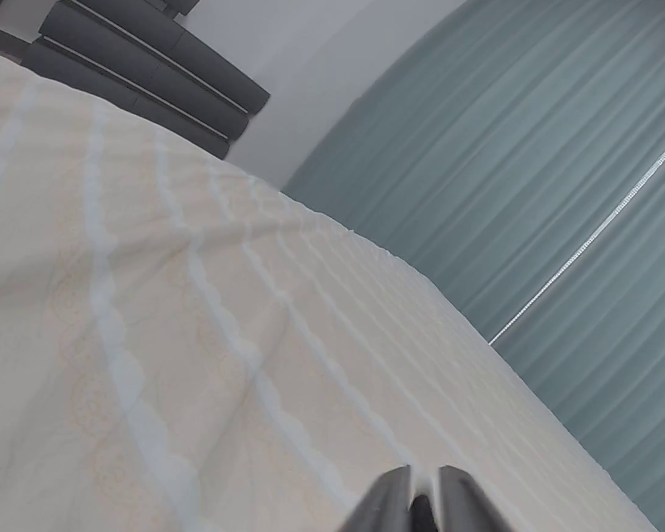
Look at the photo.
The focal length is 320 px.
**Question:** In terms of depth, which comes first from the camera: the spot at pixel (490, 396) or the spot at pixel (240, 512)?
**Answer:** spot at pixel (240, 512)

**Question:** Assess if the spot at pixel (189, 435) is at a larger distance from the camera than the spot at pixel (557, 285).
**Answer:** No

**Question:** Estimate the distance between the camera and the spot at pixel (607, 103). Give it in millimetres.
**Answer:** 1090

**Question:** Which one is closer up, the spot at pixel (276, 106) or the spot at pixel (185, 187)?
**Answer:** spot at pixel (185, 187)

